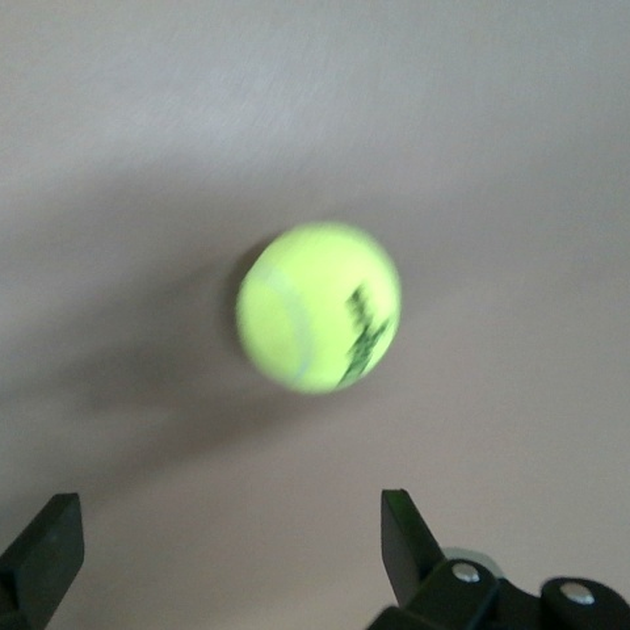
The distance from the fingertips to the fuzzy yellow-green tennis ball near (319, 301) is 8 cm.
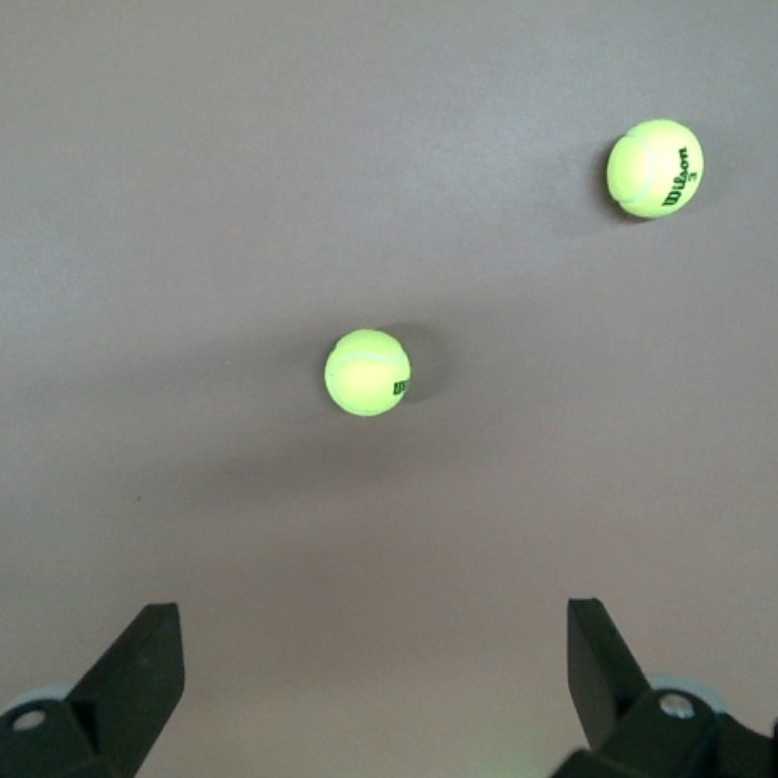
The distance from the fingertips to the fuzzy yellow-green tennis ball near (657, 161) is 41 cm.
